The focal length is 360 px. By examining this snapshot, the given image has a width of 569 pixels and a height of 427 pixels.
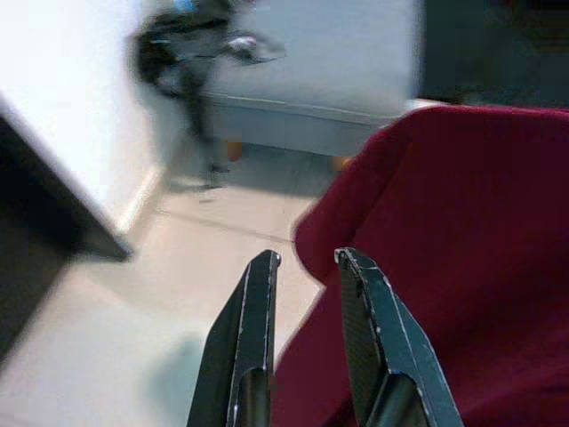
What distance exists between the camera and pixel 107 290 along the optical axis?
0.894 meters

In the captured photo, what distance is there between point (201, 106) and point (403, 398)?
0.776 m

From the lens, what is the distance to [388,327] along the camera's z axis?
0.074 m

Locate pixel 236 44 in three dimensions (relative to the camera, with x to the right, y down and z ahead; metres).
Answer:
(-0.105, -0.357, 0.772)

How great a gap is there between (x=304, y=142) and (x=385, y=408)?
0.809 metres

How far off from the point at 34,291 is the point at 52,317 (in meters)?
0.075

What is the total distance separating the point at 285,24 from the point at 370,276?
33.61 inches

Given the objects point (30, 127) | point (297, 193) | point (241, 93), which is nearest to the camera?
point (30, 127)

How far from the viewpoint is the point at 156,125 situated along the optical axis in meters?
0.905

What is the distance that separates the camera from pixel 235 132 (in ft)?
2.770

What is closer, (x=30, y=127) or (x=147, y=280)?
(x=30, y=127)

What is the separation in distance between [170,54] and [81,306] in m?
0.615

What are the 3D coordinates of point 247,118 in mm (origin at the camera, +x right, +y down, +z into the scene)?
(-86, -205, 800)

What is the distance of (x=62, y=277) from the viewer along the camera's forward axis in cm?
87.7

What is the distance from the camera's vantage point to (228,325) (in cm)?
7.7

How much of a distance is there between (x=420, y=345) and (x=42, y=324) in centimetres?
96.8

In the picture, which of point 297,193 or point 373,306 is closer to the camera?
point 373,306

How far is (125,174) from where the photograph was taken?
0.835 metres

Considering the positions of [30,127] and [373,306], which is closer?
[373,306]

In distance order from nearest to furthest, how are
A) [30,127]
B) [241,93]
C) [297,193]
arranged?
[30,127] → [241,93] → [297,193]

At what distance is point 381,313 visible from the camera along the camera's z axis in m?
0.077

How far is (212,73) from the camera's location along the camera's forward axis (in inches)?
30.12

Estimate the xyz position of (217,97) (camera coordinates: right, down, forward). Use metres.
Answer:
(-0.145, -0.241, 0.765)
